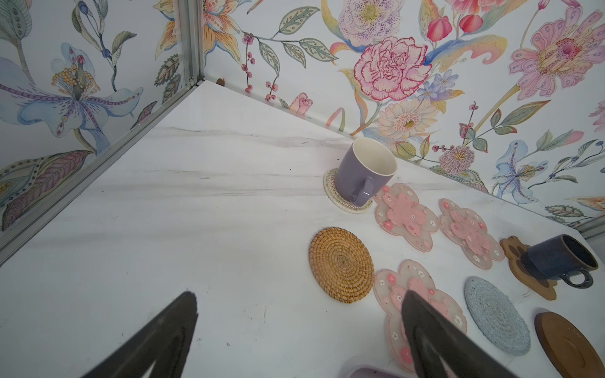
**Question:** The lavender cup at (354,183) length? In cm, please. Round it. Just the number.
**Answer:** 12

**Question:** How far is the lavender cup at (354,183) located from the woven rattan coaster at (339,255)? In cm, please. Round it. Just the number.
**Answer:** 11

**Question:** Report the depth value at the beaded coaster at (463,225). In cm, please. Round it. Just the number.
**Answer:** 47

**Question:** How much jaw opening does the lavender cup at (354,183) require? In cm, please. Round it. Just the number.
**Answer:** 8

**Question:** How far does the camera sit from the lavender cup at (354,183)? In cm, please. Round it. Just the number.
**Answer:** 36

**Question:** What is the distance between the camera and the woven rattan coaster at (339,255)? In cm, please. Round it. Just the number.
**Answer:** 33

